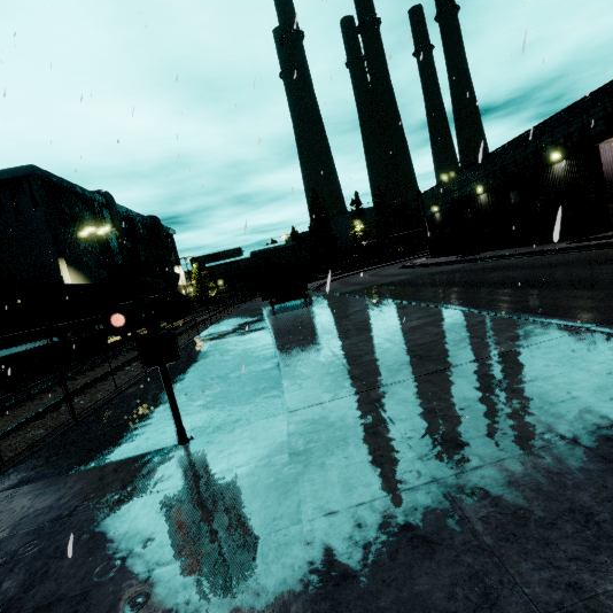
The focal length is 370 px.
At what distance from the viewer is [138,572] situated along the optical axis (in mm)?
2962

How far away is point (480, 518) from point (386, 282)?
26.0 meters

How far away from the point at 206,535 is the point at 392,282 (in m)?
24.8

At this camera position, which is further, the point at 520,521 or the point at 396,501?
the point at 396,501

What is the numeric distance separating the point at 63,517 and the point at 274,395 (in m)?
4.32

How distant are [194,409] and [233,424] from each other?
150 cm

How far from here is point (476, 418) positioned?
3889mm

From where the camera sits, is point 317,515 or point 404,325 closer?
point 317,515

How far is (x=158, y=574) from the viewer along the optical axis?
287 centimetres

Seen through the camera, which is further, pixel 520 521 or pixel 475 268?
pixel 475 268

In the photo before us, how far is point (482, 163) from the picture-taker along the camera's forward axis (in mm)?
30227

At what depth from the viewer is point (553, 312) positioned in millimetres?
8137

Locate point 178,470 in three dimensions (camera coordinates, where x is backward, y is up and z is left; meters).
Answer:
(-4.55, -1.96, 1.52)

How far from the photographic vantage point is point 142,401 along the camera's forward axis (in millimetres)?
9134

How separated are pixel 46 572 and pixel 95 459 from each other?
3168 mm

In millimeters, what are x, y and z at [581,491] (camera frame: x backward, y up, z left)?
(-2512, -1318, -1959)

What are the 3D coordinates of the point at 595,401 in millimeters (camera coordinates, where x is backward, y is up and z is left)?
(-3604, -973, -2968)

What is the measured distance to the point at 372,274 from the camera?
44271 mm

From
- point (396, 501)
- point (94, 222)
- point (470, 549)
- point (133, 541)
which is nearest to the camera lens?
point (470, 549)

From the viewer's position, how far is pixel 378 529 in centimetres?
270

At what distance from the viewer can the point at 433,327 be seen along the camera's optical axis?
845 centimetres

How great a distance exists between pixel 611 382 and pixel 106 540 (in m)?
5.36

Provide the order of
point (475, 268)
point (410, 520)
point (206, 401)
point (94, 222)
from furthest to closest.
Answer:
point (94, 222) > point (475, 268) > point (206, 401) > point (410, 520)
